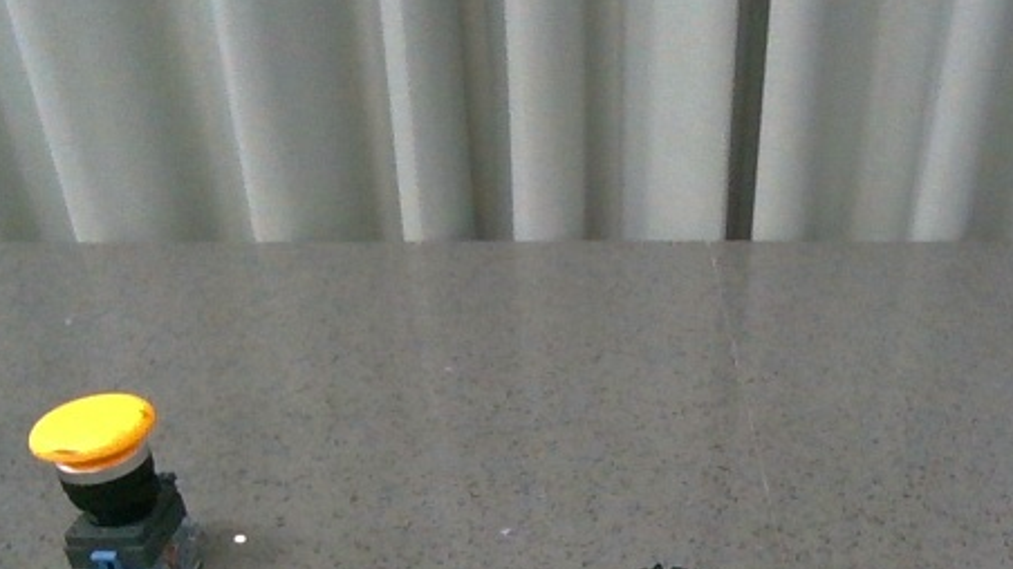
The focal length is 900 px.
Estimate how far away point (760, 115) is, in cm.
64.8
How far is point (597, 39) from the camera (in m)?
0.635
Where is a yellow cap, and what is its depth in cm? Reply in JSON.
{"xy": [95, 431], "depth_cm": 29.4}
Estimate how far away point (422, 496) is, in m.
0.390
